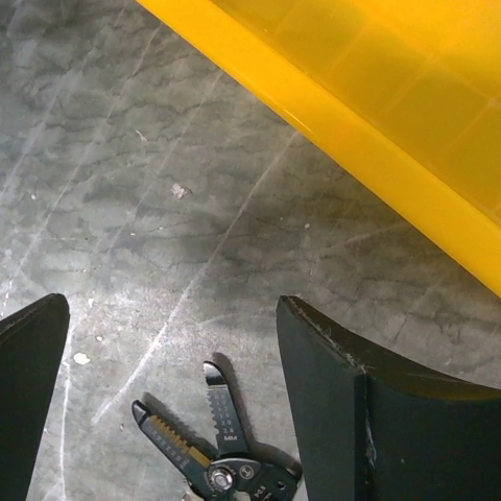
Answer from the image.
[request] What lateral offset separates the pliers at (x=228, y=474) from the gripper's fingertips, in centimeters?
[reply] Just about 2.2 centimeters to the right.
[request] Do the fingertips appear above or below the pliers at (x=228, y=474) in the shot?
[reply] In the shot, the fingertips are above the pliers at (x=228, y=474).
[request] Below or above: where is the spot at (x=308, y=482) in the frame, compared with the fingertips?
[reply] In the frame, the spot at (x=308, y=482) is below the fingertips.
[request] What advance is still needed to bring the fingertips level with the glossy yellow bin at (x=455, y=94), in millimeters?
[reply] About 59 millimeters.
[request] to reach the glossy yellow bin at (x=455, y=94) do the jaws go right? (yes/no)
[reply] Yes
